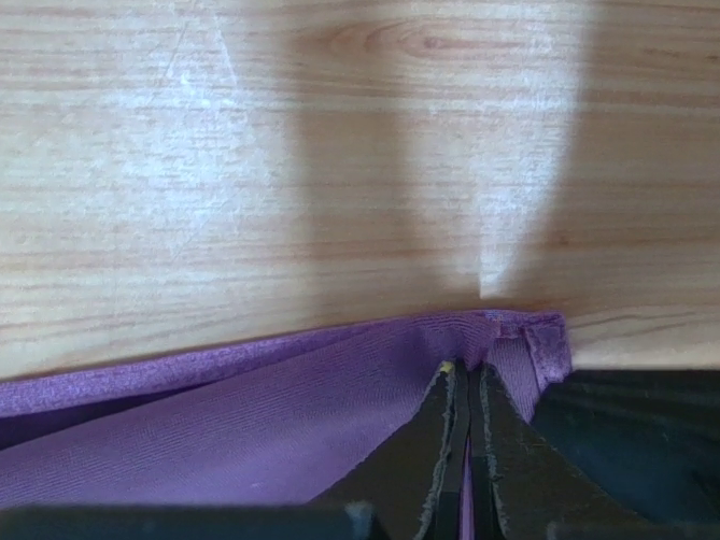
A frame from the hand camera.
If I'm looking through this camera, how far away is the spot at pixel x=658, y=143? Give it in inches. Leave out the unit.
5.1
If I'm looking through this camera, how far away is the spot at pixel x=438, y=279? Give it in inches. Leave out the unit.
5.6
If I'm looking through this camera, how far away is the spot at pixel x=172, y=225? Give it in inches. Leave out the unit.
5.4
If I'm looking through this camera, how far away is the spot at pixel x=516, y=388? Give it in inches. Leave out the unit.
5.5
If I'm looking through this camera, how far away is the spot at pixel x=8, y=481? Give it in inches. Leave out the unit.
6.1
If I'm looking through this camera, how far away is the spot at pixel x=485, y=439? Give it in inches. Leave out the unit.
3.9
